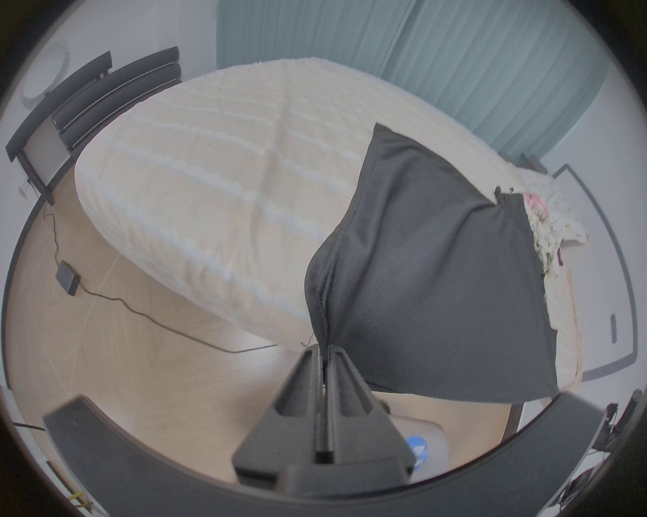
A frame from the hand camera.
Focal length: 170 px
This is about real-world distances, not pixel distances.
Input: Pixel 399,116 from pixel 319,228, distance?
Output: Around 19.7 in.
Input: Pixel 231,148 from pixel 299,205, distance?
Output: Around 5.1 in.
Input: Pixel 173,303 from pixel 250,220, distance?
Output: Around 21.5 in.
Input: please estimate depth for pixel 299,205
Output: Around 6.9 in.
